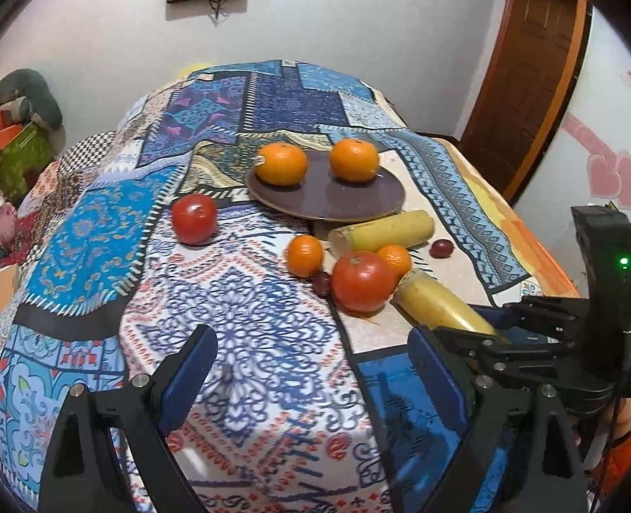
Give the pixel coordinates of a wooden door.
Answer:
(521, 84)

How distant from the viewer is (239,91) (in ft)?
1.514

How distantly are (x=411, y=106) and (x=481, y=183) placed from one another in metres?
1.698

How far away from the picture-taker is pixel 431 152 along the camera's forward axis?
0.357 m

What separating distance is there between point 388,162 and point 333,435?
35.9cm

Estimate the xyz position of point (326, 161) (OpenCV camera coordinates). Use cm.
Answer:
(1.6, -14.0, 36.0)

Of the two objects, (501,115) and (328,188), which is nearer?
(328,188)

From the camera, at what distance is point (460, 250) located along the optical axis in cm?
26.1

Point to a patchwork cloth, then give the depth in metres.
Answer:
[237, 305], 0.184 metres

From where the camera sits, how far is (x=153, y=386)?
0.208 feet

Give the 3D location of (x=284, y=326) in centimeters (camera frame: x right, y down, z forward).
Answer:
(-2.2, 4.9, 17.6)

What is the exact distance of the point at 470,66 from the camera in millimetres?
1379

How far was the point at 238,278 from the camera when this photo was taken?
0.205 metres

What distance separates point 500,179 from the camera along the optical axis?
5.298ft

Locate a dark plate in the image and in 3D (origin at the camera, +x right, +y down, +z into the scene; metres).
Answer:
[354, 201], at (0.047, -0.066, 0.300)

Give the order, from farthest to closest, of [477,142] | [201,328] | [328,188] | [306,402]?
[477,142] → [328,188] → [306,402] → [201,328]

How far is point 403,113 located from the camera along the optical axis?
166.8cm

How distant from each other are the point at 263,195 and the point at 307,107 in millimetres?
325

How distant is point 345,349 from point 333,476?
0.087 meters
